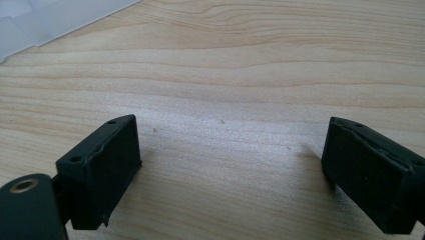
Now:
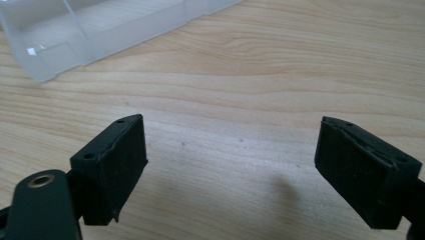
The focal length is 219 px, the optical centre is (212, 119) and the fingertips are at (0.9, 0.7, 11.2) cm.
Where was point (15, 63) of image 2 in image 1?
out of view
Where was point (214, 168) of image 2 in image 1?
[190, 156]
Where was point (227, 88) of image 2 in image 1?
[205, 63]
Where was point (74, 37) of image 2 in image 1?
[18, 10]
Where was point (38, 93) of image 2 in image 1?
out of view
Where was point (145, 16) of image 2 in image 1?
out of view
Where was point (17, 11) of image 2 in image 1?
out of view
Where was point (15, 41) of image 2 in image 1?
out of view
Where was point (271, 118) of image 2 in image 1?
[256, 95]
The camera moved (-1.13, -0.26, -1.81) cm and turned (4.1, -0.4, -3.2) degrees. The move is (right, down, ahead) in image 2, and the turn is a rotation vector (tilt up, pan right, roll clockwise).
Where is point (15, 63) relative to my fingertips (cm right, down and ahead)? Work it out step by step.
Match in image 1: out of view, so can't triangulate
Depth ≈ 15.3 cm
Right of the camera ≈ -13.9 cm
Down from the camera ≈ -4.0 cm
Offset = (right, down, depth) - fingertips = (-13.9, -4.0, 15.3) - (0.9, 0.7, 11.2) = (-14.8, -4.7, 4.1) cm
Between the fingers? no
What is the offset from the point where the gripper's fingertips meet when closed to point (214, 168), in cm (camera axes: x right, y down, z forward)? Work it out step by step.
Match in image 1: (190, 156)
Lens distortion: small
Without the rotation = (190, 156) rotated by (-4.1, 0.4, 3.2) degrees = (189, 171)
Shift in x = 189 - 214 = -25 px
Pixels from centre = 189 - 212 = -23 px
Depth = (focal length · move right - pixels from centre · move ahead) / shift = (219 · (-1.13) - (-23) · (-1.81)) / (-25) = (-247.47 - 41.63) / (-25) = -289.1 / (-25) = 11.6 cm
Right of the camera = (x - centre x) · depth / focal length = (214 - 212) · 11.6 / 219 = 0.1 cm
Down from the camera = (y - centre y) · depth / focal length = (168 - 119) · 11.6 / 219 = 2.6 cm
Offset = (right, down, depth) - fingertips = (0.1, 2.6, 11.6) - (0.9, 0.7, 11.2) = (-0.8, 1.9, 0.4) cm
Between the fingers? no
